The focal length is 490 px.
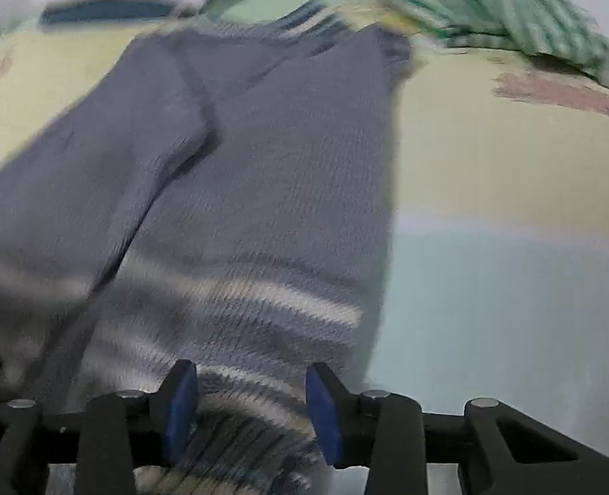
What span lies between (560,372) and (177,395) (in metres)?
0.164

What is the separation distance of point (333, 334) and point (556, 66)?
40.2cm

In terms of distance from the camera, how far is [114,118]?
1.021 feet

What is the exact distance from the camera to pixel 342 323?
183 millimetres

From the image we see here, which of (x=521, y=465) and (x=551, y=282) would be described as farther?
(x=551, y=282)

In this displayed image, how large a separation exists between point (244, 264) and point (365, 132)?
0.124 metres

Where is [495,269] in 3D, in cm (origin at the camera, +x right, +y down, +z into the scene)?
(9.5, 1.1, 23.2)

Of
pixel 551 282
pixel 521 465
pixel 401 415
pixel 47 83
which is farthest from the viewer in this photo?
pixel 47 83

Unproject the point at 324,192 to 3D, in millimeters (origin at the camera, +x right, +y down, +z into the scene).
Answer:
(10, -27, 237)

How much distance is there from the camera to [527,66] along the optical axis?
1.376ft

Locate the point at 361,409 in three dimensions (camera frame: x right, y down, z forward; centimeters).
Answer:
(1.2, 3.3, 9.6)

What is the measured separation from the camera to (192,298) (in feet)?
0.658

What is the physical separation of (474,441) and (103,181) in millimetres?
243

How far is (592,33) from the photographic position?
1.230ft

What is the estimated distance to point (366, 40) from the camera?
1.245ft

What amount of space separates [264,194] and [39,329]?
0.410ft

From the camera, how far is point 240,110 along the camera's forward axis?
0.310m

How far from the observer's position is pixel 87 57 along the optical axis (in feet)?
1.482

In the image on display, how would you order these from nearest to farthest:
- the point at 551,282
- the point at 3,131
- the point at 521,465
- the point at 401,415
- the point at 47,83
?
1. the point at 521,465
2. the point at 401,415
3. the point at 551,282
4. the point at 3,131
5. the point at 47,83

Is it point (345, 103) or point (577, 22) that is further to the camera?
point (577, 22)

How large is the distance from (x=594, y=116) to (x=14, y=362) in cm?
43.8

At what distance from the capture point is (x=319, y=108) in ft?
0.983

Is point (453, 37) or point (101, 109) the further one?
point (453, 37)
